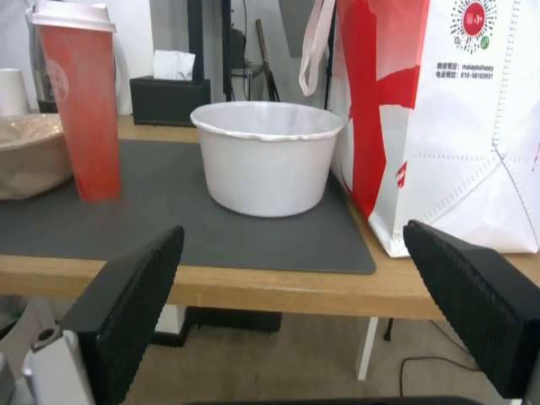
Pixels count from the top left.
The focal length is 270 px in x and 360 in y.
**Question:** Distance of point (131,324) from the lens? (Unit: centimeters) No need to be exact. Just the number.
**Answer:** 8

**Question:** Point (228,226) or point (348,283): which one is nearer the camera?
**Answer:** point (348,283)

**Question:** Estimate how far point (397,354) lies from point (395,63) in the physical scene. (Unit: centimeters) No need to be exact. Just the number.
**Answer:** 122

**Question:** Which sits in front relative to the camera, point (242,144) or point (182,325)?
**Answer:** point (242,144)

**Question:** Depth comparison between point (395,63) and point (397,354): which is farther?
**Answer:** point (397,354)

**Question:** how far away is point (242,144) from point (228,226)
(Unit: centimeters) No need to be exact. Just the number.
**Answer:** 8

